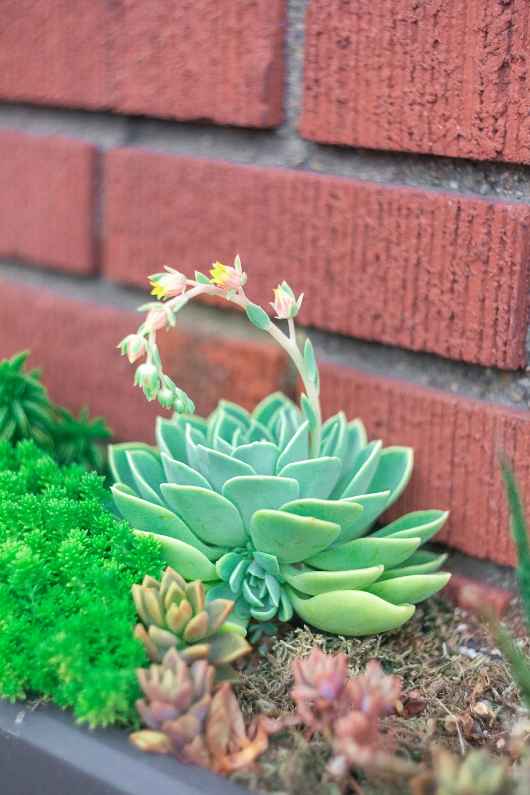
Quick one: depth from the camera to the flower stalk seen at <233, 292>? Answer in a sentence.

The flower stalk seen at <233, 292> is at a depth of 384 mm.

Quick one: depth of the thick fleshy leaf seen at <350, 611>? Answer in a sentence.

The thick fleshy leaf seen at <350, 611> is at a depth of 384 mm.

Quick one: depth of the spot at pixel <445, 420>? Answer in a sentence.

The spot at pixel <445, 420> is at a depth of 445 mm.

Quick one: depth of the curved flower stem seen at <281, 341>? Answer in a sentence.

The curved flower stem seen at <281, 341> is at a depth of 388 mm.

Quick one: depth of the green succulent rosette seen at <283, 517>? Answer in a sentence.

The green succulent rosette seen at <283, 517> is at a depth of 378 mm.

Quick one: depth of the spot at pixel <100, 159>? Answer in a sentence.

The spot at pixel <100, 159> is at a depth of 530 mm.

